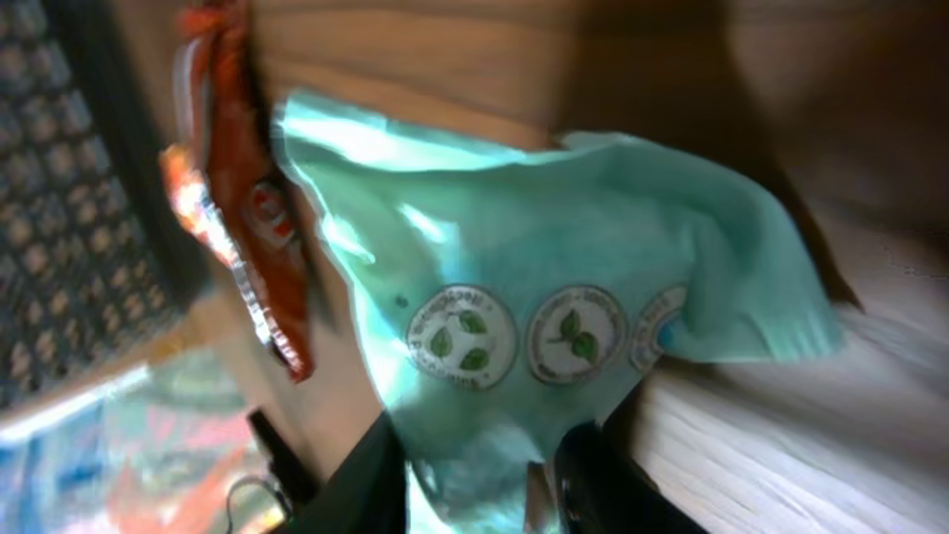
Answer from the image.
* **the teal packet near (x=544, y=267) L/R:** Right
